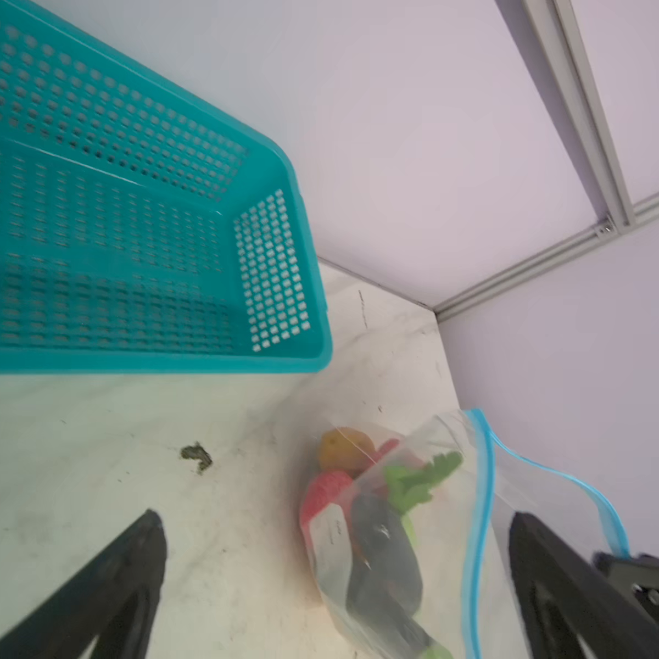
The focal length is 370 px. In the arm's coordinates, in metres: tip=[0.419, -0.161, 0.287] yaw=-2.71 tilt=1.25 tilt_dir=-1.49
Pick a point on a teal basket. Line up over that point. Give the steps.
Teal basket: pixel (64, 221)
Going straight down, the gripper lands at: (46, 589)
Offset right in the image ≈ -0.091 m (measured in the arm's xy plane; from this camera angle, the point appears right of the landing spot)
Offset up in the image ≈ 0.253 m
Image right, in the arm's axes = (cos(yaw), sin(yaw)) = (cos(-2.71), sin(-2.71)) = (-0.908, -0.418)
Image up, in the arm's axes = (-sin(yaw), cos(yaw)) = (0.418, -0.908)
Move = offset right × image right + offset up × image up = -0.091 × (-0.908, -0.418) + 0.253 × (0.418, -0.908) = (0.188, -0.192) m
Goal = tip + move = (0.419, -0.161) + (0.188, -0.192) = (0.607, -0.353) m
Distance to move = √(0.188² + (-0.192)²) = 0.269 m
Lined up already (within 0.02 m)? 0.269 ≥ 0.02, so no
